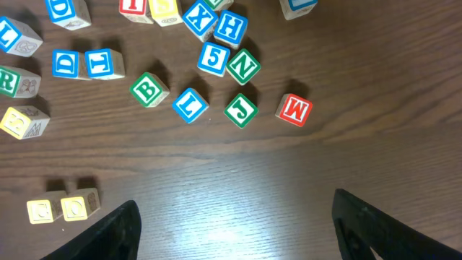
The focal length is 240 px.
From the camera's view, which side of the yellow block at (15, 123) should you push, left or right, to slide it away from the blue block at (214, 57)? Right
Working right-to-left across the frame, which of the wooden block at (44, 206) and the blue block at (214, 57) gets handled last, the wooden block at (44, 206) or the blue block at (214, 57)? The wooden block
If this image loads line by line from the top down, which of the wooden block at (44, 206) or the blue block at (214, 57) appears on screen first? The blue block
